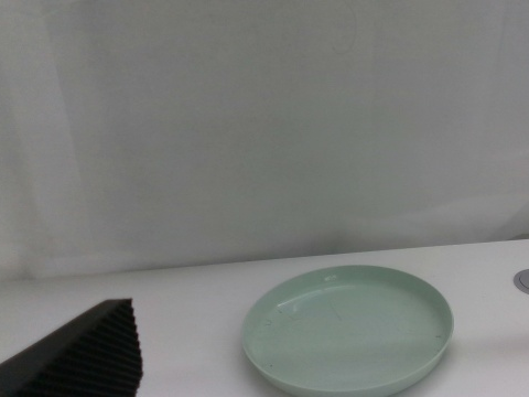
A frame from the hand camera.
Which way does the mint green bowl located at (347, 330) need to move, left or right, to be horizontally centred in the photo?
left
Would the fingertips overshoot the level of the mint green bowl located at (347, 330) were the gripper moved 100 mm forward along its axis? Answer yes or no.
No.
